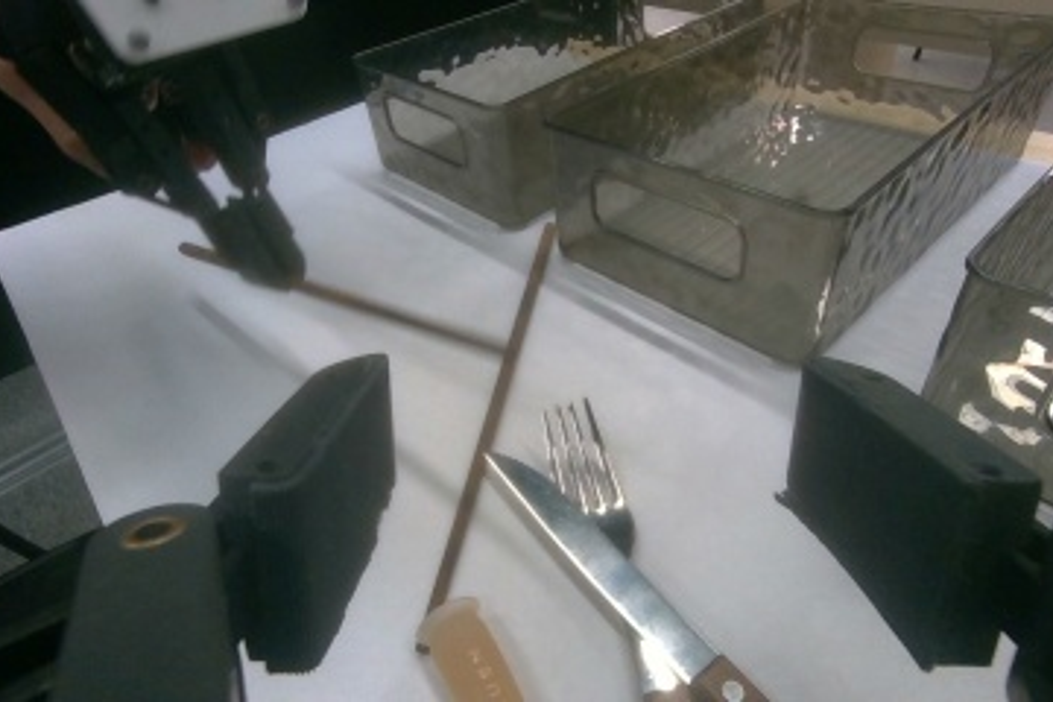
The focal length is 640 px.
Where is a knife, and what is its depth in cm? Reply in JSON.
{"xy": [682, 650], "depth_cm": 18.3}
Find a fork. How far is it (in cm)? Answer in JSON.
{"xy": [580, 463], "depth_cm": 24.6}
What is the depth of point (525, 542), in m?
0.223
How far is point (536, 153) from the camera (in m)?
0.360
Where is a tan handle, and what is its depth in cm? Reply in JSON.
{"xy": [454, 636], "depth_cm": 18.3}
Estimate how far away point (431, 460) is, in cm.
25.5
